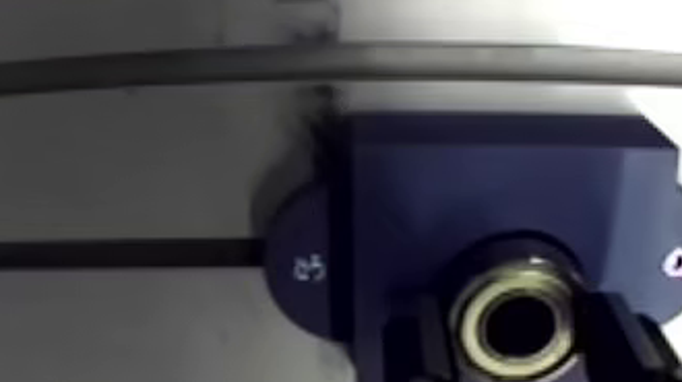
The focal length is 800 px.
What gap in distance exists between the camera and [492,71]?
19.1cm

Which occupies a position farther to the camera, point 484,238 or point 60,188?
point 60,188

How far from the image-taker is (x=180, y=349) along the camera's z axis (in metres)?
0.218

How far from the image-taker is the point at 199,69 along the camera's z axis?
0.193m

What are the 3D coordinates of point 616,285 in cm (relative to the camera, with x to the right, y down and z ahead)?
(6.5, 2.2, 18.0)

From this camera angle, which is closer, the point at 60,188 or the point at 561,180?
the point at 561,180

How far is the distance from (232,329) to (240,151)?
0.170ft

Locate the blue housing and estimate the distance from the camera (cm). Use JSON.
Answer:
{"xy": [490, 182], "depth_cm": 17.1}

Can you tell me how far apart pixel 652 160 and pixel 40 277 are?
0.162 metres

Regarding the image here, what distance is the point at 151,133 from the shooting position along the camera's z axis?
0.635 feet

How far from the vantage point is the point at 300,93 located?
18.9cm

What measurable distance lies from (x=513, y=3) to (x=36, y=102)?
12.0 centimetres

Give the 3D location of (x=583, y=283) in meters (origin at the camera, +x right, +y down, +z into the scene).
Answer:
(0.054, 0.021, 0.171)

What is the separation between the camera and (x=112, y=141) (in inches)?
7.67

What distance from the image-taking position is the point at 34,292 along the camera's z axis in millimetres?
212

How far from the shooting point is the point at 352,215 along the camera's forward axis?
174 millimetres

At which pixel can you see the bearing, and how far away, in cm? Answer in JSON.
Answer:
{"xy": [521, 325], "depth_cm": 17.4}

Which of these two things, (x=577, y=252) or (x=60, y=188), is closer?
(x=577, y=252)
